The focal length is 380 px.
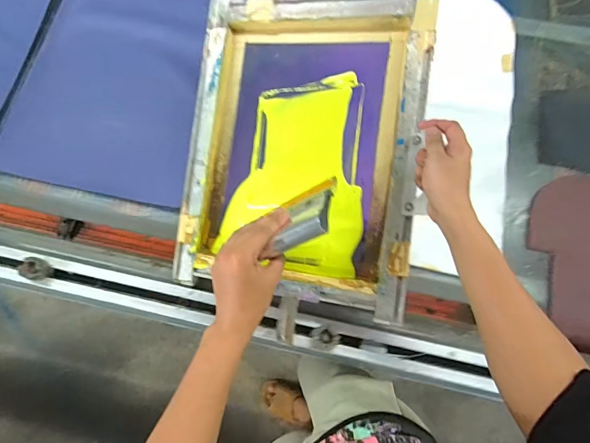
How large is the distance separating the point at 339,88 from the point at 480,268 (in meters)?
0.354

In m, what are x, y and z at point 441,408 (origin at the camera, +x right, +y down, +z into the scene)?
(0.496, 0.635, 1.314)

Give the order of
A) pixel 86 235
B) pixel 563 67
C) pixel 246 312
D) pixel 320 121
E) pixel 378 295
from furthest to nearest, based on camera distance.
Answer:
pixel 86 235 > pixel 563 67 > pixel 320 121 > pixel 378 295 > pixel 246 312

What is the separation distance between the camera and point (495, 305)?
41.9 cm

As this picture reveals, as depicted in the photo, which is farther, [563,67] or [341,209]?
[563,67]

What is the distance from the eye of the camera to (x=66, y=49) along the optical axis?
2.440ft

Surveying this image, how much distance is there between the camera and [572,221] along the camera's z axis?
0.742 m

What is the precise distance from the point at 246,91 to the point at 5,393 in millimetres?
1466

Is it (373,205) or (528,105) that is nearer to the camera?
(373,205)

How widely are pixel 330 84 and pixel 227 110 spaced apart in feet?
0.601

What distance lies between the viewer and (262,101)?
25.25 inches

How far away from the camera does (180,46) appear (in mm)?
754

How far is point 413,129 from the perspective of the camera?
551 millimetres

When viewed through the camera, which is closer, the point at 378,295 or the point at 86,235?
the point at 378,295

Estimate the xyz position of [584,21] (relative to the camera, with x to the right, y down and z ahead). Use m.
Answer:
(0.631, -0.437, 0.832)

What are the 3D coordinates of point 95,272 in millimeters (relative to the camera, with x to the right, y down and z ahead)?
(-350, 88, 649)

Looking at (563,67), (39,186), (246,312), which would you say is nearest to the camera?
(246,312)

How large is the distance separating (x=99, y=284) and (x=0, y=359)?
3.623ft

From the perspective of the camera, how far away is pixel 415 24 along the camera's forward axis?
0.563 meters

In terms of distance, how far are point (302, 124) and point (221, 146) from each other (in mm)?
146

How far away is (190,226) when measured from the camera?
2.095ft

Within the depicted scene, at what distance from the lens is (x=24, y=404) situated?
1.360 metres

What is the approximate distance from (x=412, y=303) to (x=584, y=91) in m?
0.631
